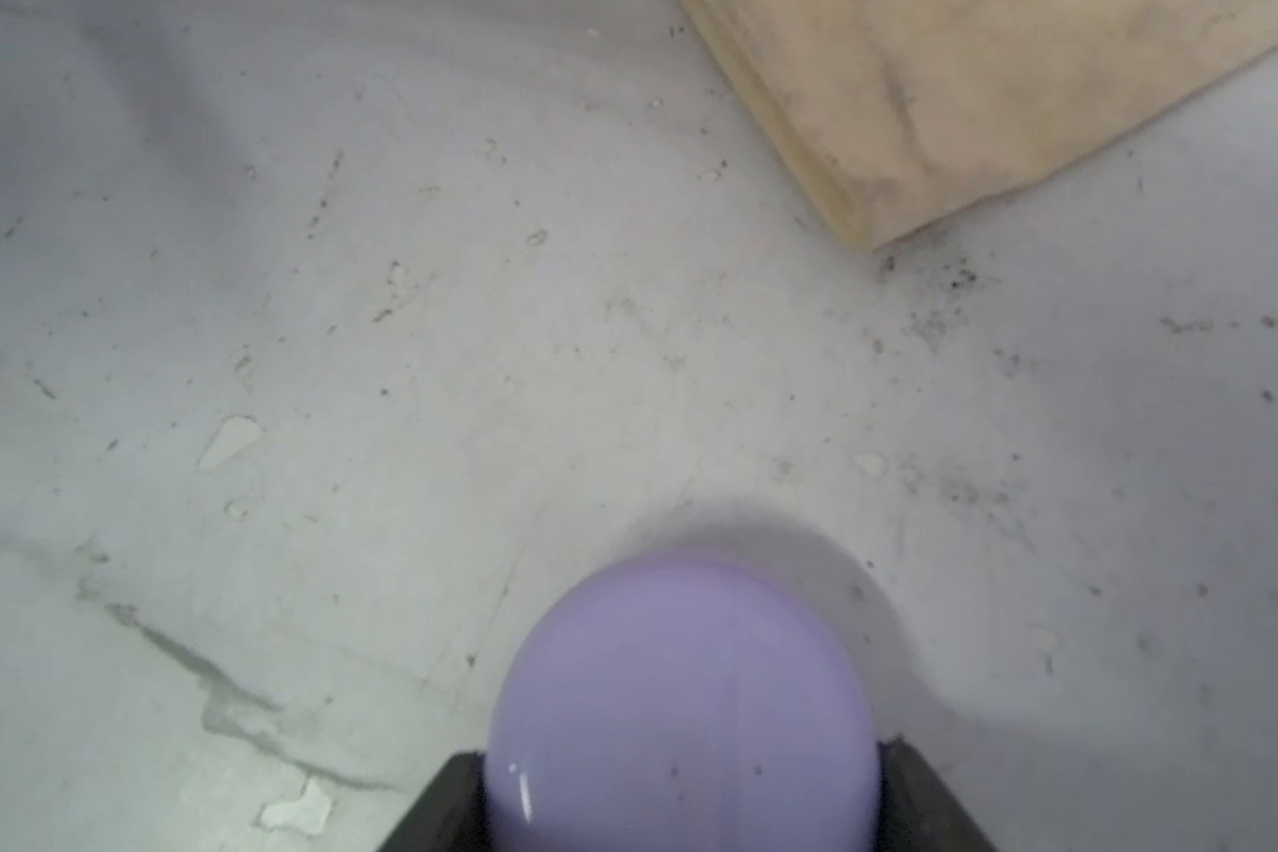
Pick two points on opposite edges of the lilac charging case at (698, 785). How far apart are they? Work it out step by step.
Real size ≈ 4.7 cm
Edge pixels: (488, 745), (876, 820)
Apparent size = sqrt((876 - 488)^2 + (820 - 745)^2) = 395 px
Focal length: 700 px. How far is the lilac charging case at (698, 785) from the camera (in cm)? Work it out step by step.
Depth = focal length * real size / apparent size = 700 * 4.7 / 395 = 8.3 cm
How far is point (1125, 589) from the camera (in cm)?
10.6
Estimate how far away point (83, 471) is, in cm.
11.9
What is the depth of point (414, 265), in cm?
12.7
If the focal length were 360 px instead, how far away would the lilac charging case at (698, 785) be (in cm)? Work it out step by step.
Depth = focal length * real size / apparent size = 360 * 4.7 / 395 = 4.3 cm
